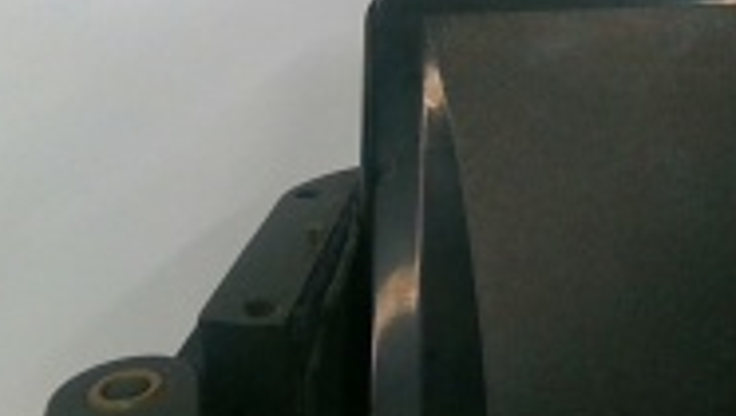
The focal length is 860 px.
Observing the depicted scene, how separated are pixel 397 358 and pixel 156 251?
61mm

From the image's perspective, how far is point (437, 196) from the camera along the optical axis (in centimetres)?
7.9

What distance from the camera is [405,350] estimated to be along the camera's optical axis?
0.246ft

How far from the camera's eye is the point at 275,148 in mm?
130

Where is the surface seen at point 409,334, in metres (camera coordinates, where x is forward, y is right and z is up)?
(0.075, 0.004, -0.011)

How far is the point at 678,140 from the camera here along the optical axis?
0.078 m

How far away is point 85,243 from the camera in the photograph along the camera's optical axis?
0.128 meters

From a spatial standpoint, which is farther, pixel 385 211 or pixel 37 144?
pixel 37 144

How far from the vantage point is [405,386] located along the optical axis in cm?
7.4

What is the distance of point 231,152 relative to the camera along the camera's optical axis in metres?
0.131

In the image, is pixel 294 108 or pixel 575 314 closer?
pixel 575 314

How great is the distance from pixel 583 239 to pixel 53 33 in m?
0.100

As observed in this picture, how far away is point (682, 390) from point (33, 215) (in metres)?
0.097

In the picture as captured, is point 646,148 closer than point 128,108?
Yes

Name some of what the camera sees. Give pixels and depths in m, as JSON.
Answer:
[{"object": "black eraser", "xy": [595, 342], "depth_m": 0.073}]

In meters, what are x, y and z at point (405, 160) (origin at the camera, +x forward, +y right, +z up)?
(0.080, 0.004, 0.004)

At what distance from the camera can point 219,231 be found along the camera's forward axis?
0.127 metres
